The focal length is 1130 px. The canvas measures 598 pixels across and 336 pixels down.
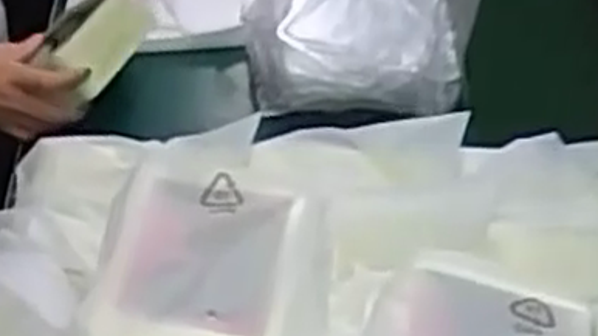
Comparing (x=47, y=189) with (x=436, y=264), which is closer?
(x=436, y=264)

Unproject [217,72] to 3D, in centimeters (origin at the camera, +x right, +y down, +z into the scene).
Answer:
(-8.5, -10.1, 118.5)

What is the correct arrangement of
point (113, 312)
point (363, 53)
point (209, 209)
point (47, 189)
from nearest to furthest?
point (113, 312)
point (209, 209)
point (47, 189)
point (363, 53)

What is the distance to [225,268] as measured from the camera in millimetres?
624

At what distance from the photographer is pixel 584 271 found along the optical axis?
2.397 ft

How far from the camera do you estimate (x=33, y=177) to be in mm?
754

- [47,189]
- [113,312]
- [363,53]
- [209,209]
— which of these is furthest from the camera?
[363,53]

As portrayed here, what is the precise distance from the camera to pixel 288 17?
3.549 feet

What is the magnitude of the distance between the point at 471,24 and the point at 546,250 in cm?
53.8

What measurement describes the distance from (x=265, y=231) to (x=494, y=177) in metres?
0.188

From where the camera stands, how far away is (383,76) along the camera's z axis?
1.060 meters

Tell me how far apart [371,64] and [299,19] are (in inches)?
3.35

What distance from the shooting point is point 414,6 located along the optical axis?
1.095 metres

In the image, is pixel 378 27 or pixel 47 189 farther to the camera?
pixel 378 27

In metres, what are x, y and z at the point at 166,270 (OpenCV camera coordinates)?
(-0.074, 0.057, 0.629)

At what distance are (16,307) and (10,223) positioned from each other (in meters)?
0.089

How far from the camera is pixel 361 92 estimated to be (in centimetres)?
107.9

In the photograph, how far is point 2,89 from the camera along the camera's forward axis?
992mm

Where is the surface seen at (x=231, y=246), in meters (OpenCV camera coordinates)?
(-0.038, 0.045, 0.636)

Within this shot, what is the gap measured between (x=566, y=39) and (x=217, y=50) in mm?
343

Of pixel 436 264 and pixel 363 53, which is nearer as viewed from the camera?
pixel 436 264

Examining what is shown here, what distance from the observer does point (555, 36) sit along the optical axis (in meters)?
1.116
